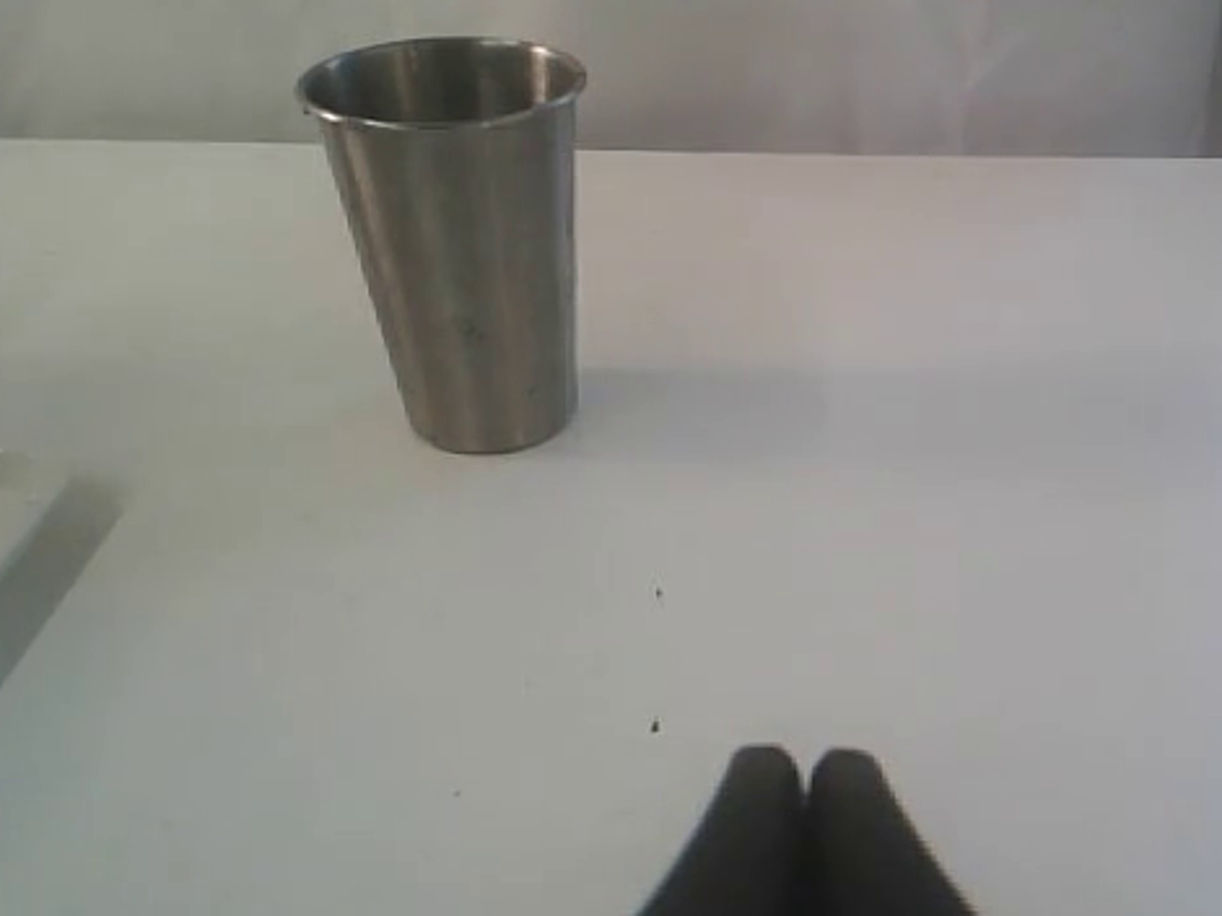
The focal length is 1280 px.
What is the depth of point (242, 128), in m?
0.774
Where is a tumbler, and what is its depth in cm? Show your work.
Pixel: (457, 240)
Opposite edges: (441, 37), (441, 447)
Apparent size = 447 - 37 = 410 px
Actual size ≈ 14.0 cm
Distance = focal length × actual size / apparent size = 1280 × 14.0 / 410 = 43.7 cm
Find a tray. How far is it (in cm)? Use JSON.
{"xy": [3, 569], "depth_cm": 38.9}
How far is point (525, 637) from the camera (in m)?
0.377
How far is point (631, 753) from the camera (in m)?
0.338
